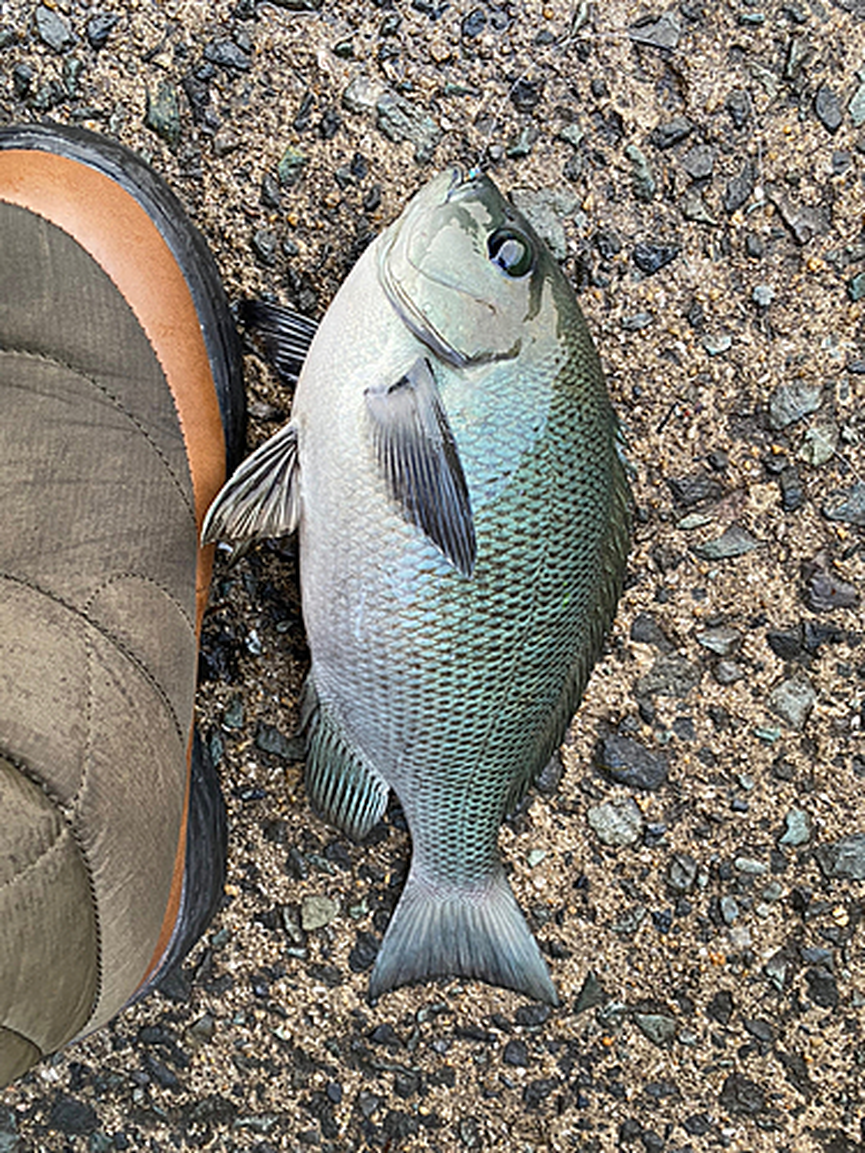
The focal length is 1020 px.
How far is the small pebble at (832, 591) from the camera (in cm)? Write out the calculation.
Edges: (806, 591), (857, 591)
Physical span ≈ 2.0 cm
Apparent span = 857 − 806 = 51 px
Distance = focal length × physical span ÷ apparent span = 1020 × 2.0 ÷ 51 = 40.0 cm
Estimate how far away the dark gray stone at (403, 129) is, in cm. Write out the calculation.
Edges: (376, 103), (436, 147)
Physical span ≈ 2.7 cm
Apparent span = √((436 − 376)² + (147 − 103)²) = 74 px
Distance = focal length × physical span ÷ apparent span = 1020 × 2.7 ÷ 74 = 37.2 cm
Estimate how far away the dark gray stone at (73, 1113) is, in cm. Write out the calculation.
Edges: (50, 1115), (96, 1115)
Physical span ≈ 1.9 cm
Apparent span = 96 − 50 = 46 px
Distance = focal length × physical span ÷ apparent span = 1020 × 1.9 ÷ 46 = 42.1 cm
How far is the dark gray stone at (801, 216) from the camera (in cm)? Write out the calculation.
Edges: (772, 186), (809, 242)
Physical span ≈ 2.5 cm
Apparent span = √((809 − 772)² + (242 − 186)²) = 67 px
Distance = focal length × physical span ÷ apparent span = 1020 × 2.5 ÷ 67 = 38.1 cm
